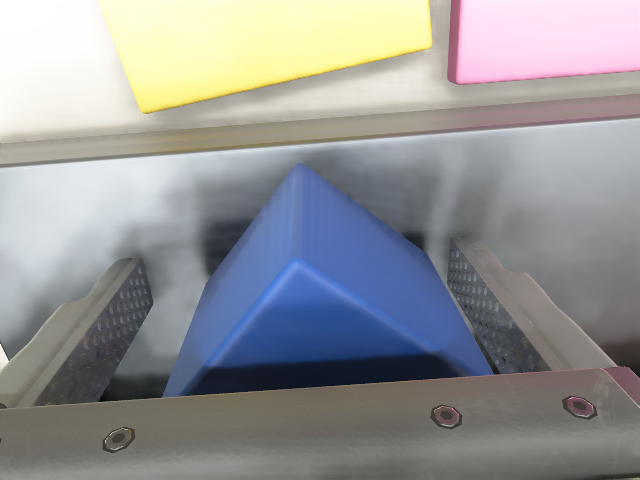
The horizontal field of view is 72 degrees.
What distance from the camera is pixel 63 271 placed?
16.1 centimetres

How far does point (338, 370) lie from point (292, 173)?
6.7cm

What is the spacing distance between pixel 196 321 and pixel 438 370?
7.3cm

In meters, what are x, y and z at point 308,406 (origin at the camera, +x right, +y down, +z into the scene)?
(-0.002, 0.027, 0.071)

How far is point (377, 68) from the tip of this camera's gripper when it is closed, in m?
0.085

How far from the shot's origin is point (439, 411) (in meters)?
0.069

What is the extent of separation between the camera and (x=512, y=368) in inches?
4.46

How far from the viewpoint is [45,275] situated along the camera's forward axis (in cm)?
16.1

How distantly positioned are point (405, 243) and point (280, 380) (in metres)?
0.073

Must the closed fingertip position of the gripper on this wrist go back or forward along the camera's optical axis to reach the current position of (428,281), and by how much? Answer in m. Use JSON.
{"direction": "back", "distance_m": 0.032}

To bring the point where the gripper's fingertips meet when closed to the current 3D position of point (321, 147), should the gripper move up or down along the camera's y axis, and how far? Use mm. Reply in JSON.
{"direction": "up", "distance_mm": 42}

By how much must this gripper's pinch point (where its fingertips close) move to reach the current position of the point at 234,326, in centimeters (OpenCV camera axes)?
(-1.0, 0.6, -7.2)

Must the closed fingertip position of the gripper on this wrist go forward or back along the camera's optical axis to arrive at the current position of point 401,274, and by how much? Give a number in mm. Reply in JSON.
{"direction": "back", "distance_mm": 44}

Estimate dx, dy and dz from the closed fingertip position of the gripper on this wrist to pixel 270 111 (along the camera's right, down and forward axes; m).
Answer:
(-0.012, -0.063, 0.014)

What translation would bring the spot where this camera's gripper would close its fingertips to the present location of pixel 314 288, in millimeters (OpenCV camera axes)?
(7, -2, -78)

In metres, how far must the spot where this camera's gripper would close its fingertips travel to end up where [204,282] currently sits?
0.036

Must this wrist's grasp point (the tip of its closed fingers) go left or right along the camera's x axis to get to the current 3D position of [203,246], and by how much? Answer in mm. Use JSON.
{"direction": "left", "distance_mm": 34}

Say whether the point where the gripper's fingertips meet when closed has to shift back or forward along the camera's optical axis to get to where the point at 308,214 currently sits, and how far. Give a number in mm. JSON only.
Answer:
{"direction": "back", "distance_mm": 56}

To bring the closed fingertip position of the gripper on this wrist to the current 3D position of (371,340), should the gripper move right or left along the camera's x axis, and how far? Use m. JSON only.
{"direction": "right", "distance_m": 0.019}

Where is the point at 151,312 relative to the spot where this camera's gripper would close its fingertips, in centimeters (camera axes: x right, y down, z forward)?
(-5.7, 1.7, 0.6)
